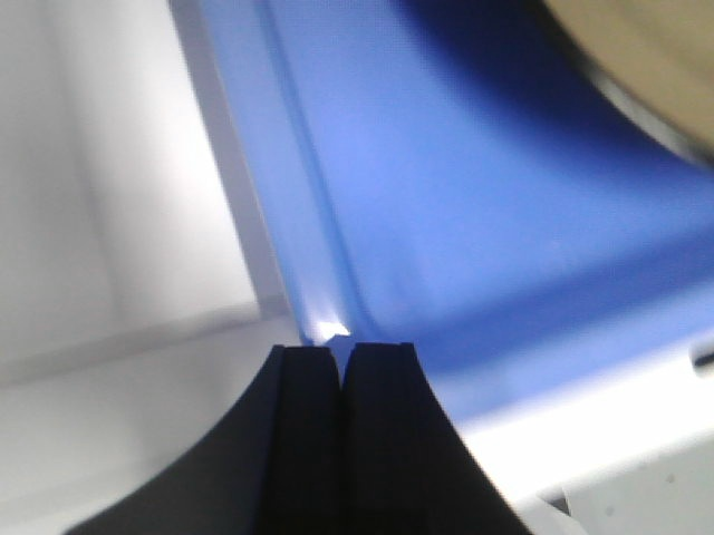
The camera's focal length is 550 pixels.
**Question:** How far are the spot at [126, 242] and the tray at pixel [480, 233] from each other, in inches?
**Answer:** around 4.4 in

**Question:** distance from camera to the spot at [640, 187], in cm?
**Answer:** around 19.2 cm

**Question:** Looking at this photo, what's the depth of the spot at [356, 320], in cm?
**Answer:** around 16.8 cm

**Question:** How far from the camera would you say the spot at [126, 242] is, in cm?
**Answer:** around 16.9 cm

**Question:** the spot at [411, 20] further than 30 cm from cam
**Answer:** no

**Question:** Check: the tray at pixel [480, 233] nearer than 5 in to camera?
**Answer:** no

